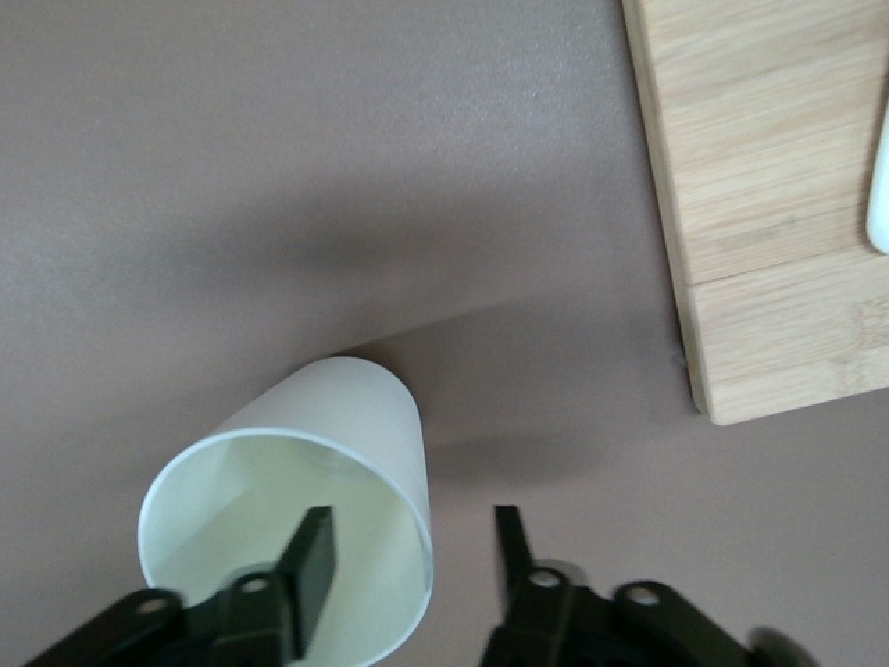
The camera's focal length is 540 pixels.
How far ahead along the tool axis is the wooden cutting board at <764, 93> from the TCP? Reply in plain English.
Ignoring sideways offset, the wooden cutting board at <764, 93> is ahead of the fingertips along the approach axis by 0.011 m.

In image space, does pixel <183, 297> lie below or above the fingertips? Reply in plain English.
Pixel <183, 297> appears above the fingertips in the picture.

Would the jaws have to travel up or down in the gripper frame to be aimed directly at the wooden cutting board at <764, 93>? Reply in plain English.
For pointing at the wooden cutting board at <764, 93>, the required vertical shift in the end effector's frame is up.

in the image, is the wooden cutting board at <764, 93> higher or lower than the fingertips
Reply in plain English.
In the image, the wooden cutting board at <764, 93> appears higher than the fingertips.

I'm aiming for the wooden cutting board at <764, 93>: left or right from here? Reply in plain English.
To center on the wooden cutting board at <764, 93>, the arm must translate right.

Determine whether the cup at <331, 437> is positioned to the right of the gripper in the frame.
Nope

